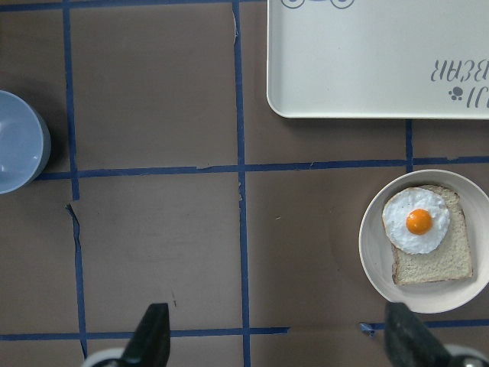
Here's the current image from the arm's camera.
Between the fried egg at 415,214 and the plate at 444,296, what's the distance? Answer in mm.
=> I get 132 millimetres.
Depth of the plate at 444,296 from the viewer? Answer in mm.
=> Close to 502 millimetres.
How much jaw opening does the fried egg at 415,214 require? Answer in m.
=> 0.091 metres
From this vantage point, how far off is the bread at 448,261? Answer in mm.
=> Around 495 millimetres.
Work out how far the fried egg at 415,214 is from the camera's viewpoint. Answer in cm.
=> Close to 47.8 centimetres.
